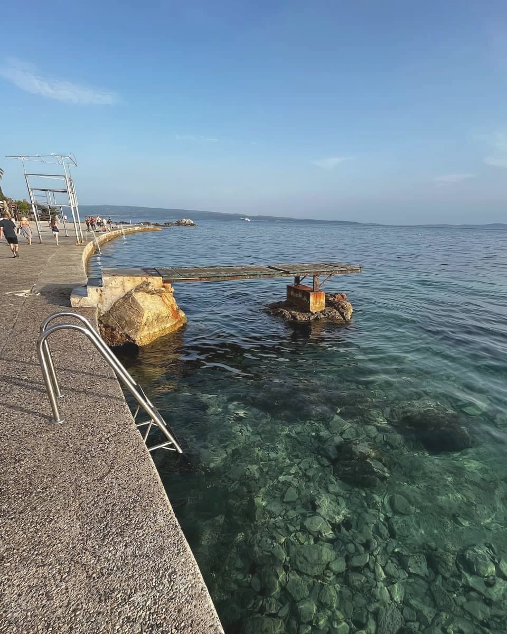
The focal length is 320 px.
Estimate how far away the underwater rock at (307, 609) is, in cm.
295.5
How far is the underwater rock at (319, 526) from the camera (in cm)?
367.0
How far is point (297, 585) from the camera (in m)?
3.111
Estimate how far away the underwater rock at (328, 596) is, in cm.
305.3
